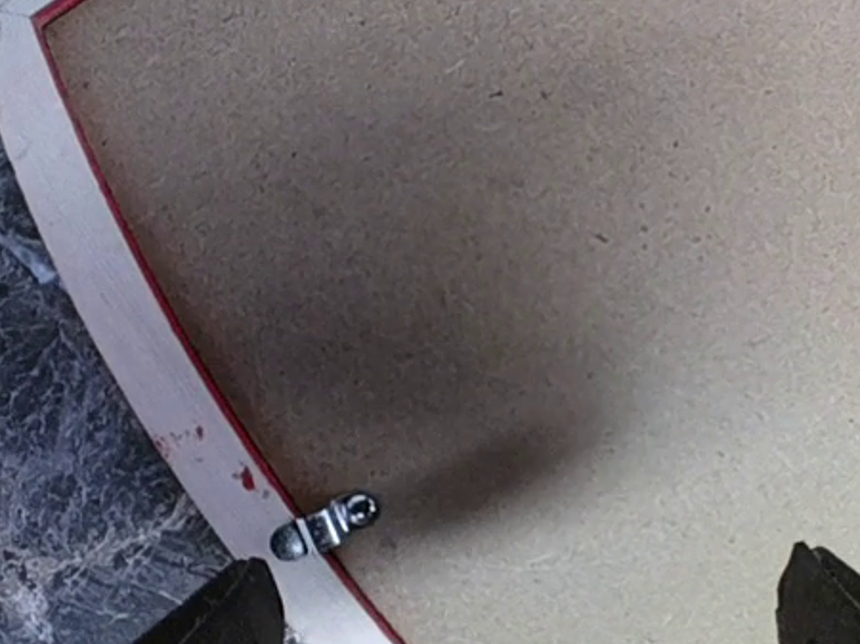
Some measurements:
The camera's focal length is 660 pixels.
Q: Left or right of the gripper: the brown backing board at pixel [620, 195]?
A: right
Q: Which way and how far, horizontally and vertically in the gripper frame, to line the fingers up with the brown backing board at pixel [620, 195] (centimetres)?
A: right 1.9; up 4.3
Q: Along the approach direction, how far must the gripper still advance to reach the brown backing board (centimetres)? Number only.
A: 6.5
